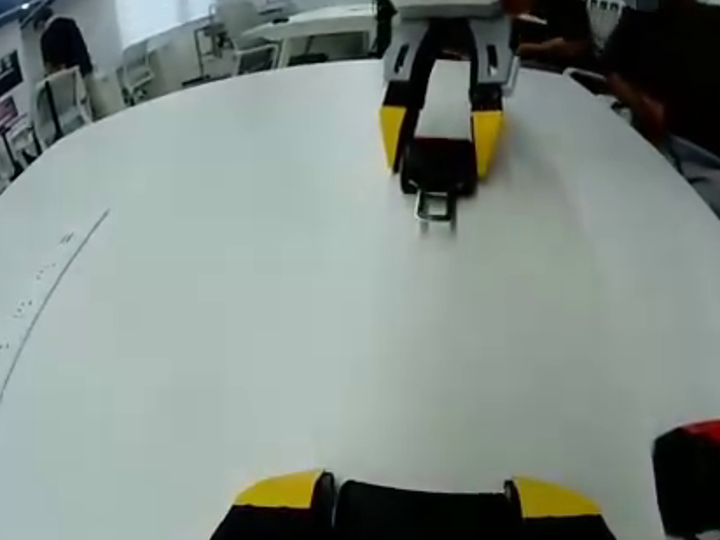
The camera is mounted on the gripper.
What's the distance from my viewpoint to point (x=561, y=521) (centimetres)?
6 centimetres
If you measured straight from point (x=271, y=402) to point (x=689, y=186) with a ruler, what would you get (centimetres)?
40 centimetres
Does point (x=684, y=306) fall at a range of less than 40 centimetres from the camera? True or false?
true
